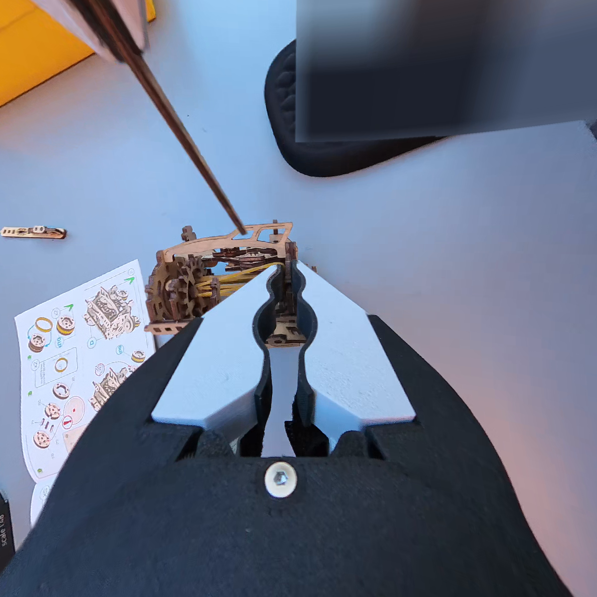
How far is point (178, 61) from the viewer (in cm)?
26.0

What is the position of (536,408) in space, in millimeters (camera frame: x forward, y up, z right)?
(173, -66, 143)

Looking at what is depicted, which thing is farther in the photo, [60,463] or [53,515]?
[60,463]

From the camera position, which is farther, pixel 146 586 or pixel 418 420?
pixel 418 420

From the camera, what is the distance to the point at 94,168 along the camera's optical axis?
26.2 centimetres

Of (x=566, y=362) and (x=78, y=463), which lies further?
(x=566, y=362)

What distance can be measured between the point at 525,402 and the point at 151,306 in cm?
22.6

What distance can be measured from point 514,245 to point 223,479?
21.8cm

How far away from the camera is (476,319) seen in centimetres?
18.5

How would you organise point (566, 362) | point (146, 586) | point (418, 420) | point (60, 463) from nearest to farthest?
point (146, 586) → point (418, 420) → point (566, 362) → point (60, 463)

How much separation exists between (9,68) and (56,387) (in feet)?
1.097

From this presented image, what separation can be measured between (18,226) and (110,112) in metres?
0.153

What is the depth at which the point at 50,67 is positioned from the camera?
0.914 feet

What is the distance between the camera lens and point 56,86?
11.35 inches

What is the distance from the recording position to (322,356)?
8.1 cm

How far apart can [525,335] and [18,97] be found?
0.549 meters

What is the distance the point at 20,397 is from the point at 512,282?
41.2 cm

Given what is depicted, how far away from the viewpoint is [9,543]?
223 mm

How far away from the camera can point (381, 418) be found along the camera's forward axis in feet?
0.216

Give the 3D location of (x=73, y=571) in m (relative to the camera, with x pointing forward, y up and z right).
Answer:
(0.041, -0.040, -0.033)

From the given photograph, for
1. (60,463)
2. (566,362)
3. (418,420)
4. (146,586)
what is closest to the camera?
(146,586)

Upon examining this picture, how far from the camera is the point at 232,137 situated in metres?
0.237

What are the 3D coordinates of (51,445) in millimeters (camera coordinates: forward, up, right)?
(226, -122, -208)
